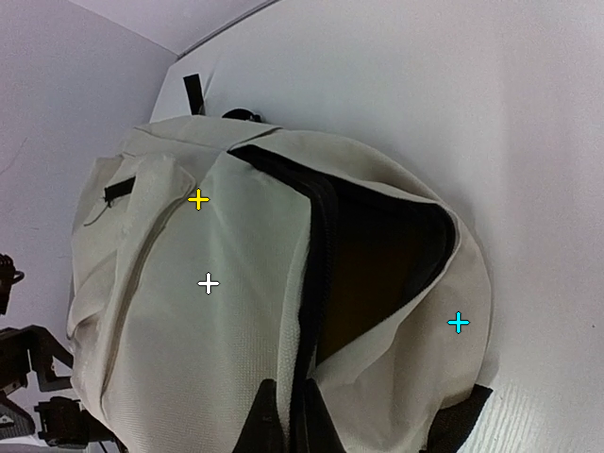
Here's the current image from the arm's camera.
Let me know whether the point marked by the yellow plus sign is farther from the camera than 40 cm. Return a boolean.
false
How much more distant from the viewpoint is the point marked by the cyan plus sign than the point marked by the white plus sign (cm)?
around 3.2 cm
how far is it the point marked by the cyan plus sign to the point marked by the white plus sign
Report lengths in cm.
around 14.4 cm
